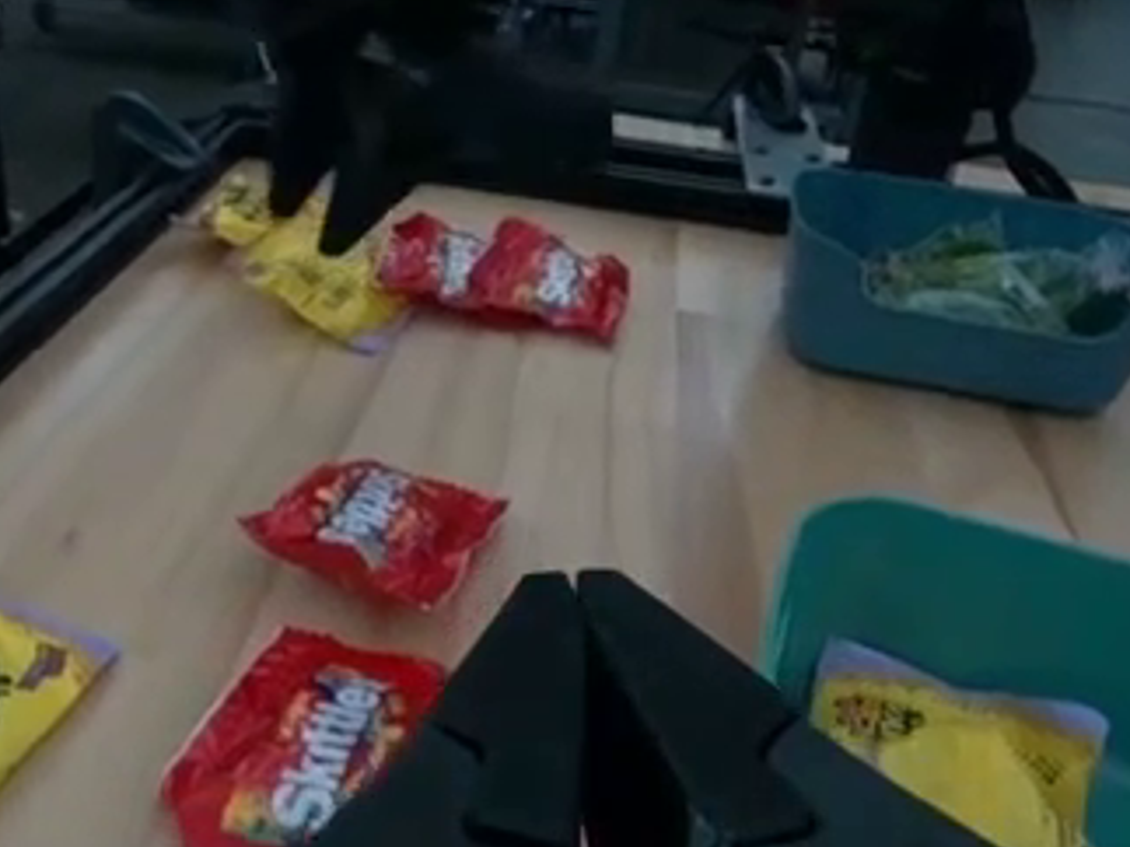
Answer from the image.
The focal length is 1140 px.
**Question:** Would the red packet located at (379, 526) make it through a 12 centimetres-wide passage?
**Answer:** Yes

